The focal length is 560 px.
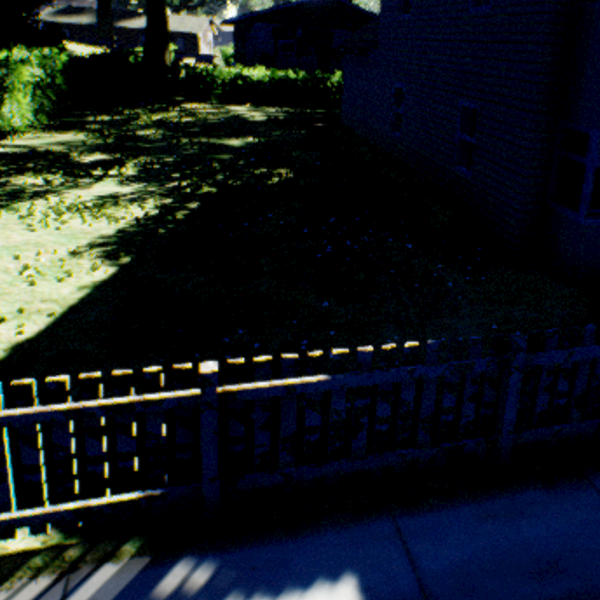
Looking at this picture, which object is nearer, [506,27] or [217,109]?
[506,27]

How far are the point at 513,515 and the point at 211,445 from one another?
2406mm

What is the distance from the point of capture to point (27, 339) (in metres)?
7.34

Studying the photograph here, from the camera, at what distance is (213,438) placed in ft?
14.8

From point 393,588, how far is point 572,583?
49.5 inches

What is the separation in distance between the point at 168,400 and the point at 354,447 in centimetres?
156

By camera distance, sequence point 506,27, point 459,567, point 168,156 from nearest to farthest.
point 459,567, point 506,27, point 168,156

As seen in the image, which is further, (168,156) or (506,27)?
(168,156)

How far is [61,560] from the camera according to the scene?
4.46 meters

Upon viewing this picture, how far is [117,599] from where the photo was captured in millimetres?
4193

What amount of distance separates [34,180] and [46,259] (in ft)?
17.4

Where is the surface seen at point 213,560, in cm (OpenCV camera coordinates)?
(-53, 173, 440)

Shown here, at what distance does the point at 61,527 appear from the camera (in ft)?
15.5

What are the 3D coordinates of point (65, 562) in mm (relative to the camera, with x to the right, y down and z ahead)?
(-1495, 1673, 4450)

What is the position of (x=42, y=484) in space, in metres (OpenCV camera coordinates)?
(-1.71, 1.20, 4.54)

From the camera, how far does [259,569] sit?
4310 millimetres

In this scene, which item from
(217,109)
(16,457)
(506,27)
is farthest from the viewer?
(217,109)

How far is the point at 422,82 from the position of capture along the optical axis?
45.1 ft

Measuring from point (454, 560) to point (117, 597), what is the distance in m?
2.23

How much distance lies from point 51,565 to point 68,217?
27.2 ft

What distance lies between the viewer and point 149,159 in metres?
16.4

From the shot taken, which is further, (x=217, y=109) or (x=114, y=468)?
(x=217, y=109)

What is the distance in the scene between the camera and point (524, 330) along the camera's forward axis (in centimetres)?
743
